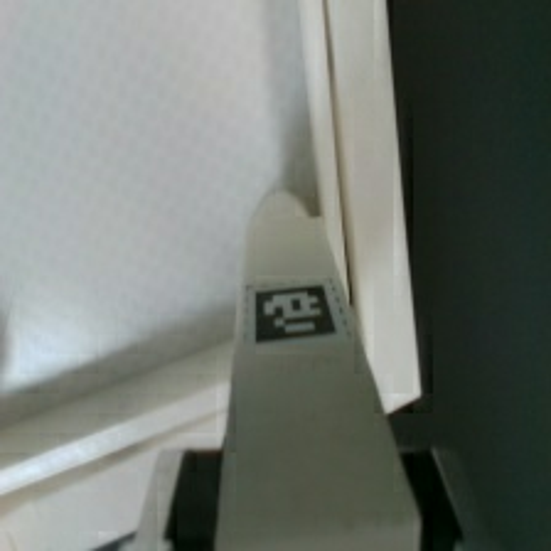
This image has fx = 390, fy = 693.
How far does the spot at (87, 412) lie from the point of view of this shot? 7.3 inches.
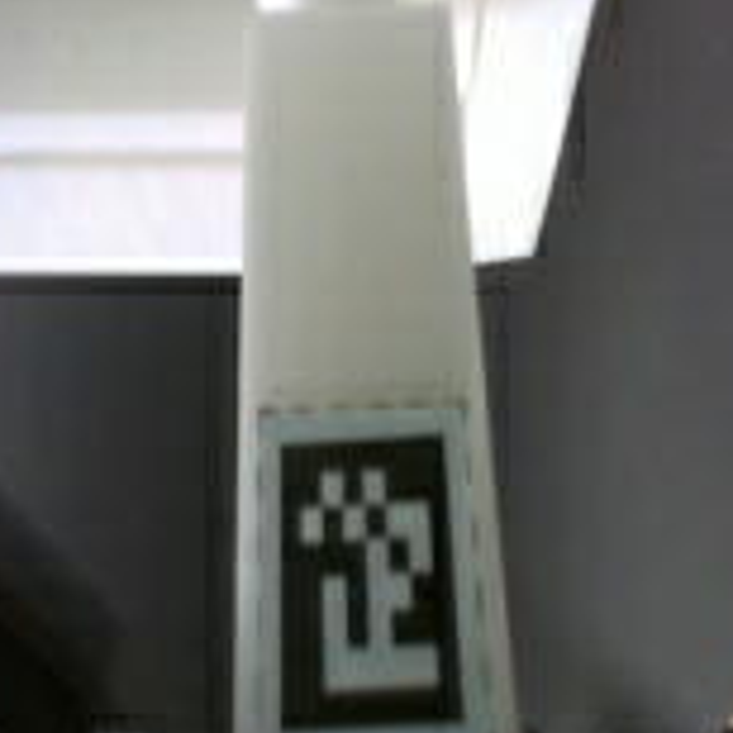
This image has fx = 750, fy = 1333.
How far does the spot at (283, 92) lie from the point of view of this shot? 3.6 inches.
